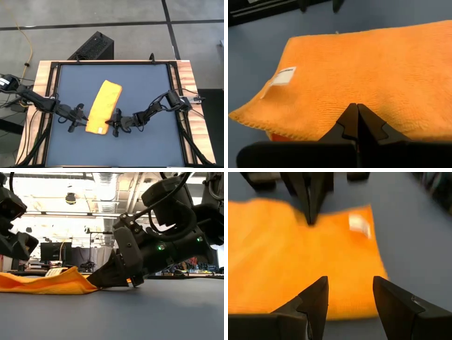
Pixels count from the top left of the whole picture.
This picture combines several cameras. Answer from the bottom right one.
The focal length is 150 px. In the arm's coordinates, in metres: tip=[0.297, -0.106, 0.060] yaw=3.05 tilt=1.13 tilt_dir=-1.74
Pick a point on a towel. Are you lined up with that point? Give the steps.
Towel: pixel (274, 256)
Where the gripper would land, going straight down: (337, 315)
Offset right in the image ≈ -0.077 m
Offset up in the image ≈ 0.064 m
Image right, in the arm's axes = (cos(yaw), sin(yaw)) = (cos(3.05), sin(3.05)) = (-0.996, 0.091)
Image up, in the arm's axes = (-sin(yaw), cos(yaw)) = (-0.091, -0.996)
Move = offset right × image right + offset up × image up = -0.077 × (-0.996, 0.091) + 0.064 × (-0.091, -0.996) = (0.071, -0.071) m
Goal = tip + move = (0.297, -0.106) + (0.071, -0.071) = (0.368, -0.177) m
Length of the move = √(0.071² + (-0.071)²) = 0.100 m
Lined up (within 0.02 m)? 0.100 ≥ 0.02, so no
